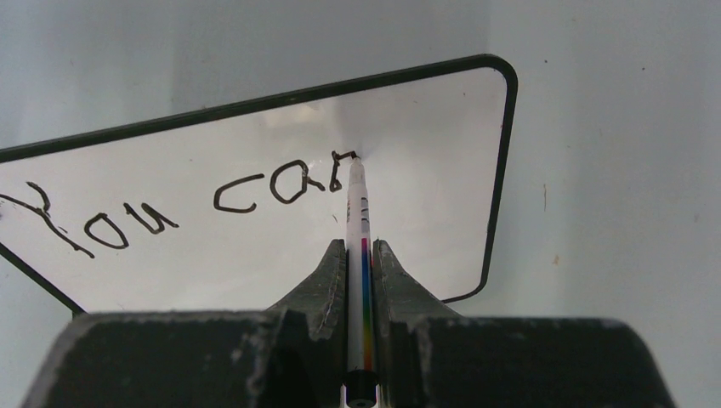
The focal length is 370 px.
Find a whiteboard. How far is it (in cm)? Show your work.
Position in the image: (173, 212)
Edge pixels: (15, 264), (503, 170)
Apparent size = sqrt((503 - 15)**2 + (264 - 170)**2) = 497 px
True size ~ 29.2 cm
Depth = focal length * true size / apparent size = 370 * 29.2 / 497 = 21.7 cm
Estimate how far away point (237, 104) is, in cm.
16.9
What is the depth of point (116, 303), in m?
0.253
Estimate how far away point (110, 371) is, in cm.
3.1
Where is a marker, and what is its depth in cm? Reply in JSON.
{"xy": [361, 377], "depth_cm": 8.5}
